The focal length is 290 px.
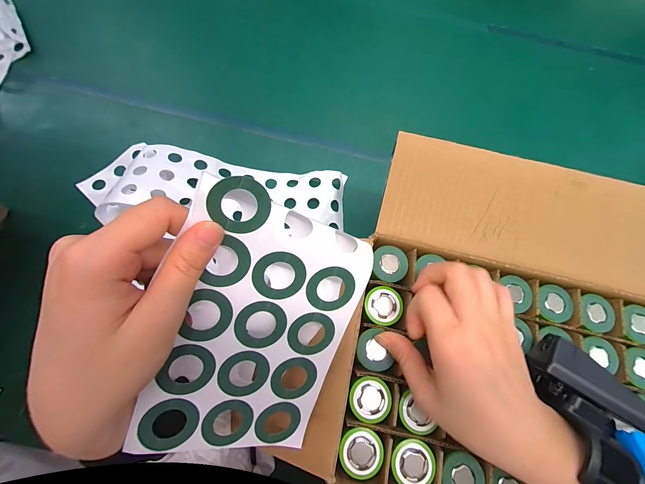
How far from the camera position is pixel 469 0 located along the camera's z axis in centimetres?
53.9

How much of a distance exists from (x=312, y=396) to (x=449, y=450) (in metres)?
0.113

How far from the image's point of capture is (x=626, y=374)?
9.56 inches

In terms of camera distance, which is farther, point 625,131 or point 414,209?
point 625,131

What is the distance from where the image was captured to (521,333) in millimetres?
251

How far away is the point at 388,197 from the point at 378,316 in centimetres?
10.3

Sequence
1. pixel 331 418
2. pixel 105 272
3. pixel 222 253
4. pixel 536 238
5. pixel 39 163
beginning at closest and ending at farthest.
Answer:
pixel 105 272 → pixel 222 253 → pixel 331 418 → pixel 536 238 → pixel 39 163

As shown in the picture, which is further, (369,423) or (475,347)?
(369,423)

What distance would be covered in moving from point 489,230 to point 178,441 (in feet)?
0.904

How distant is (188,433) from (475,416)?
0.568 ft

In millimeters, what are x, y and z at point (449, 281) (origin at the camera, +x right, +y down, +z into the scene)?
(89, 27, 206)

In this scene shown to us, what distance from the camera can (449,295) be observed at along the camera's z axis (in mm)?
205

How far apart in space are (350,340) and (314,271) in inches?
3.34

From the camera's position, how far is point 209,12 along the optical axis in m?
0.514

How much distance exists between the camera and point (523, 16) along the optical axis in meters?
0.543

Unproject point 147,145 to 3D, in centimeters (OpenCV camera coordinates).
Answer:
(-25.2, -13.9, 42.4)

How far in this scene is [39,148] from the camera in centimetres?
44.9

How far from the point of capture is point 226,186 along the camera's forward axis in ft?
0.474

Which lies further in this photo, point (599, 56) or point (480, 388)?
point (599, 56)

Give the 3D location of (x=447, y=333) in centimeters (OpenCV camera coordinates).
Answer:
(8.0, 5.9, 18.9)

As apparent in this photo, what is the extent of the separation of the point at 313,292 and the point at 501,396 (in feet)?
0.422

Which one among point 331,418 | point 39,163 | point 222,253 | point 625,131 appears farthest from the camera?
point 625,131

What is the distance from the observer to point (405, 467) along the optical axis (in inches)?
8.52
